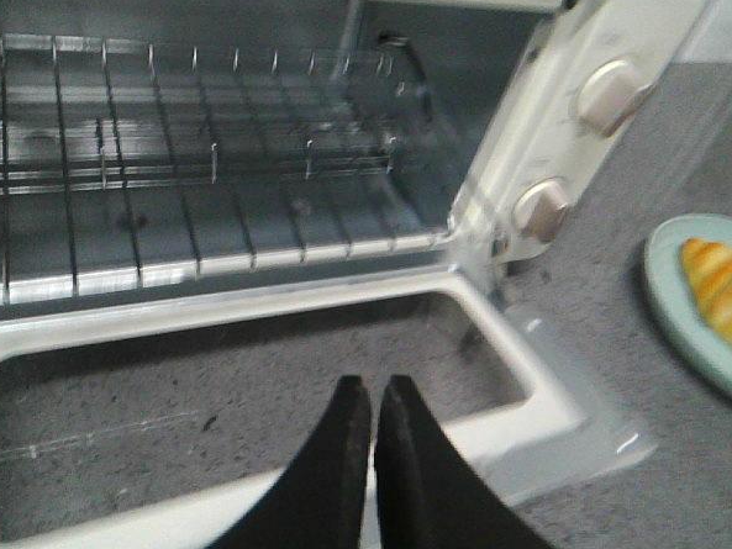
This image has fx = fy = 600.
The spot at pixel column 175, row 183 appears at a camera distance of 0.37 m.
The actual distance between the spot at pixel column 175, row 183 and the spot at pixel column 716, row 210 is close to 0.45 m.
The camera's distance to the spot at pixel column 716, row 210 is greater than its distance to the spot at pixel column 217, row 508 by 0.29 m.
The image puts the spot at pixel column 40, row 548 at a depth of 0.22 m.
Looking through the camera, the spot at pixel column 506, row 359 is about 0.35 m away.
Measured from the camera, the closer of the spot at pixel column 330, row 489 and the spot at pixel column 136, row 547 is the spot at pixel column 330, row 489.
